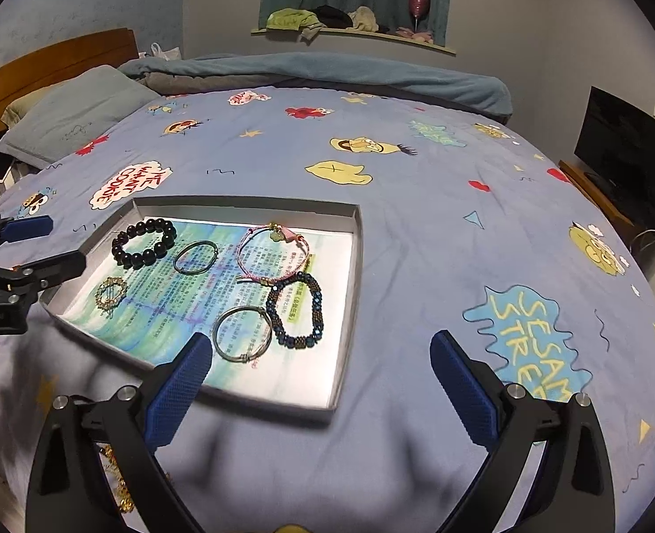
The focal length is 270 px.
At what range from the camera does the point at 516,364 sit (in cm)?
17.4

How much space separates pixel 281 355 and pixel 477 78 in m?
1.23

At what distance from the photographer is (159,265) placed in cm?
24.1

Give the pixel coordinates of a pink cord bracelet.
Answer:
[273,254]

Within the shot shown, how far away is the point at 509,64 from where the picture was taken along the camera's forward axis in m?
1.40

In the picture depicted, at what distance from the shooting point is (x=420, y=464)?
0.13 meters

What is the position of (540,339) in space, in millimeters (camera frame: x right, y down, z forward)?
(196, 68, 187)

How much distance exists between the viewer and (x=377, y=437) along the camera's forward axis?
141mm

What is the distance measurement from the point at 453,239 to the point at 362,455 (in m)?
0.24

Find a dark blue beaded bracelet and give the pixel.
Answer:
(298,313)

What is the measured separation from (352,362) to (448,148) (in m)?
0.52

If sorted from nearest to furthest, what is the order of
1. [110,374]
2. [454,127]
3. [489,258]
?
1. [110,374]
2. [489,258]
3. [454,127]

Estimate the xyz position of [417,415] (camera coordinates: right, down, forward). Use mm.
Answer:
(59, 96, 152)

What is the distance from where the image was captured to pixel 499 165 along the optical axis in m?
0.47

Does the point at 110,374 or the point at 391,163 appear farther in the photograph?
the point at 391,163

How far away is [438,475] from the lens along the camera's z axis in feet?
0.40

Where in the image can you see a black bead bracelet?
(143, 243)

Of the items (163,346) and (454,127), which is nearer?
(163,346)

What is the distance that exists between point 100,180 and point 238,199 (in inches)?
15.05

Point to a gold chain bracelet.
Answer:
(110, 294)

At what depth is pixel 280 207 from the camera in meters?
0.27

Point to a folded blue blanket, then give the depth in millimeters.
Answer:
[322, 74], 890 millimeters

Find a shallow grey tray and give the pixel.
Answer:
(353, 280)
